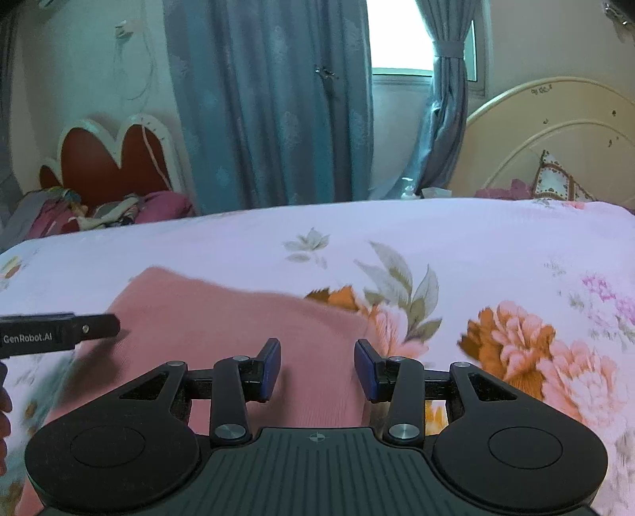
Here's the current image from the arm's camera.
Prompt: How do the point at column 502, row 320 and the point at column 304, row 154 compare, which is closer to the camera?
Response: Looks like the point at column 502, row 320.

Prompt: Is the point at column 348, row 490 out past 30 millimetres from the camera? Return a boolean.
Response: True

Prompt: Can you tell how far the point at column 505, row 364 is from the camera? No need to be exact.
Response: 198 millimetres or so.

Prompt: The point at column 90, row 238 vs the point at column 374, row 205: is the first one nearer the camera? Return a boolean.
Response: False

